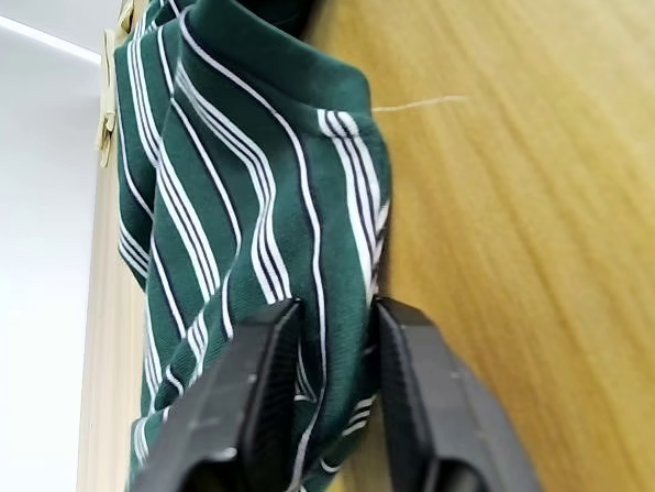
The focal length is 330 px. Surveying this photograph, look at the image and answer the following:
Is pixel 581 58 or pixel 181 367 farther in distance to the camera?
pixel 181 367

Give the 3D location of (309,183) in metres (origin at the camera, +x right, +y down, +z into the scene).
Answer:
(-0.006, -0.020, 0.108)

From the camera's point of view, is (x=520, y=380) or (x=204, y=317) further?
(x=204, y=317)

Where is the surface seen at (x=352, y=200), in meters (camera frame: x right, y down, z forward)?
(0.007, -0.013, 0.100)

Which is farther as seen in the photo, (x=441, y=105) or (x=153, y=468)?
(x=441, y=105)

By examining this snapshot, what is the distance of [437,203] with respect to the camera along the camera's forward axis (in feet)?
0.328

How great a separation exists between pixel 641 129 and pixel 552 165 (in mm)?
18

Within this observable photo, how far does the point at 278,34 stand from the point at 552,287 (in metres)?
0.112

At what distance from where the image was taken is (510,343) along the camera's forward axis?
0.079 m

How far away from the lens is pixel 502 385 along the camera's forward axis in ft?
0.257

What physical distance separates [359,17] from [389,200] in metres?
0.084

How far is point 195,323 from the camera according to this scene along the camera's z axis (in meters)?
0.136

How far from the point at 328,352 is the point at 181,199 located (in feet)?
0.314

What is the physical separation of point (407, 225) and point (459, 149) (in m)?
0.026

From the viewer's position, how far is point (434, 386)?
58 millimetres

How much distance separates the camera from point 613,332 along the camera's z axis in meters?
0.070

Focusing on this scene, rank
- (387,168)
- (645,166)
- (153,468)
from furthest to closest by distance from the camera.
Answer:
(387,168), (645,166), (153,468)

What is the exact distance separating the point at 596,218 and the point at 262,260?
0.094m

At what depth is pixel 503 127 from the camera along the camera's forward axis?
90 mm

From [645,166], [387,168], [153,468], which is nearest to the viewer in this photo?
[153,468]

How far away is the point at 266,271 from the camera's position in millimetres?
113

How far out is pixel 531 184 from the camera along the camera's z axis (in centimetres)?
8.4

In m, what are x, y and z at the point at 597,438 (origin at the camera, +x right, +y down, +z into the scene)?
(0.059, 0.042, 0.068)
